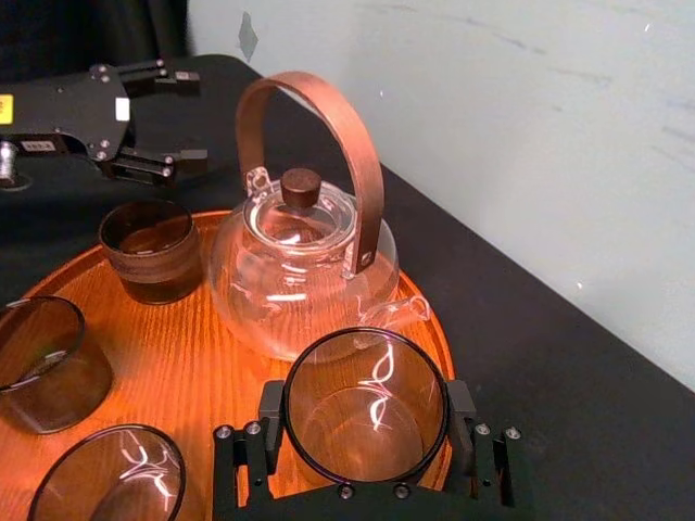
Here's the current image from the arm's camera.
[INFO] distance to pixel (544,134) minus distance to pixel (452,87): -0.056 m
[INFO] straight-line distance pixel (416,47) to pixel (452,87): 0.059 m
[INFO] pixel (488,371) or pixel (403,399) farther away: pixel (488,371)
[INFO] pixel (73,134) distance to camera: 0.291 m
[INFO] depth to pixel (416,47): 0.419 m
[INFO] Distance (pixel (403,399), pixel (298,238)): 0.127 m
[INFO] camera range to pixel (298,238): 0.278 m
